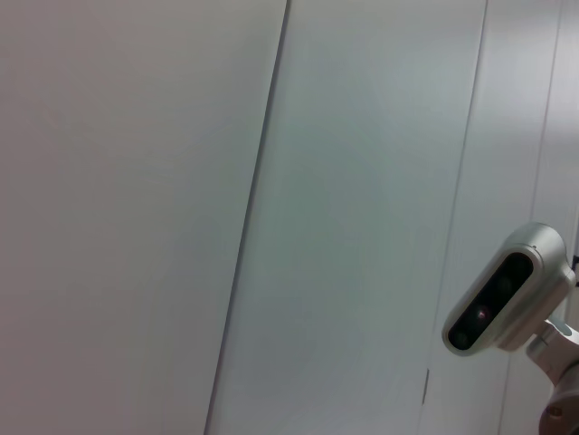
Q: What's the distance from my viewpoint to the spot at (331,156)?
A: About 47.4 centimetres.
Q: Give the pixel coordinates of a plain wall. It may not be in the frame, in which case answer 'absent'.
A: (270,218)
